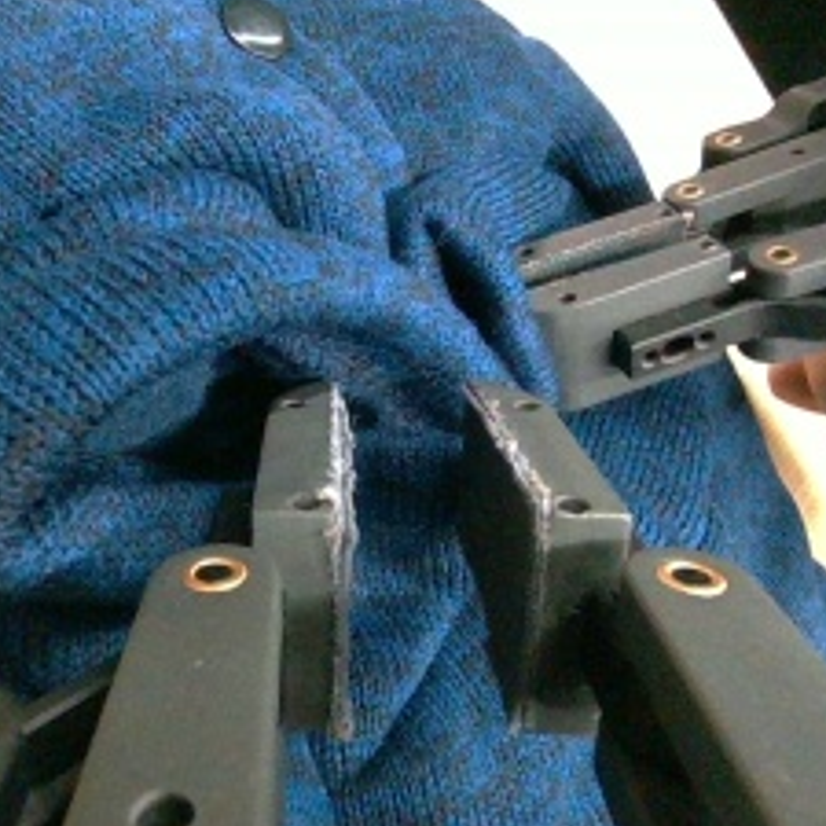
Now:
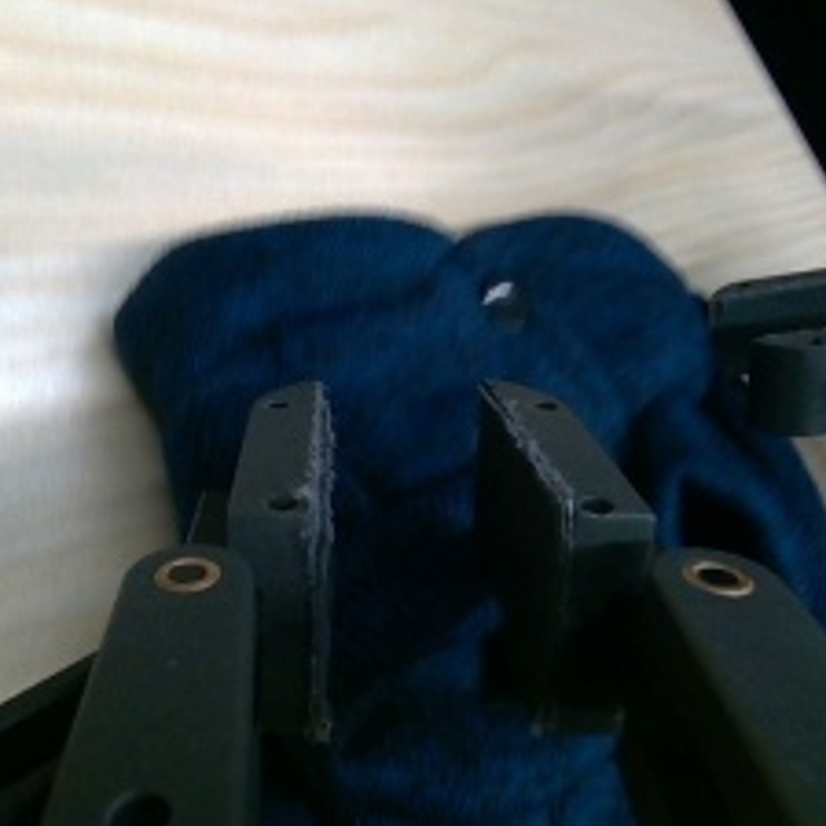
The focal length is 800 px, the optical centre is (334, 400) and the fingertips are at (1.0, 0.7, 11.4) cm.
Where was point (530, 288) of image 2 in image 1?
[294, 22]
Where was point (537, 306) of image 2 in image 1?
[300, 38]
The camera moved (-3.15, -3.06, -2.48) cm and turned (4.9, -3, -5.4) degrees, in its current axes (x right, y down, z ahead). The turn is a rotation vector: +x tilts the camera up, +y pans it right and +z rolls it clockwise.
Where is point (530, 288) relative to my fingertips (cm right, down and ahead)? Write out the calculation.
In image 1: (294, 22)
Lens distortion: small
Without the rotation = (294, 22) rotated by (-4.9, 3, 5.4) degrees = (368, 103)
Shift in y = 103 - 288 = -185 px
Pixels from centre = 103 - 400 = -297 px
Depth = (focal length · move down - pixels from centre · move ahead) / shift = (800 · (-3.06) - (-297) · (-2.48)) / (-185) = (-2448 - 736.56) / (-185) = -3184.56 / (-185) = 17.2 cm
Right of the camera = (x - centre x) · depth / focal length = (530 - 334) · 17.2 / 800 = 4.2 cm
Down from the camera = (y - centre y) · depth / focal length = (288 - 400) · 17.2 / 800 = -2.4 cm
From the fingertips = (right, down, depth) - fingertips = (4.2, -2.4, 17.2) - (1.0, 0.7, 11.4) = (3.2, -3.1, 5.8) cm
If I closed now, would that point be between the fingertips? no
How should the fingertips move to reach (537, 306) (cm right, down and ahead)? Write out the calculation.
In image 1: (300, 38)
Lens distortion: small
Without the rotation = (300, 38) rotated by (-4.9, 3, 5.4) degrees = (372, 118)
Shift in y = 118 - 306 = -188 px
Pixels from centre = 118 - 400 = -282 px
Depth = (focal length · move down - pixels from centre · move ahead) / shift = (800 · (-3.06) - (-282) · (-2.48)) / (-188) = (-2448 - 699.36) / (-188) = -3147.36 / (-188) = 16.7 cm
Right of the camera = (x - centre x) · depth / focal length = (537 - 334) · 16.7 / 800 = 4.2 cm
Down from the camera = (y - centre y) · depth / focal length = (306 - 400) · 16.7 / 800 = -2.0 cm
From the fingertips = (right, down, depth) - fingertips = (4.2, -2.0, 16.7) - (1.0, 0.7, 11.4) = (3.2, -2.7, 5.3) cm
If I closed now, would that point be between the fingertips? no
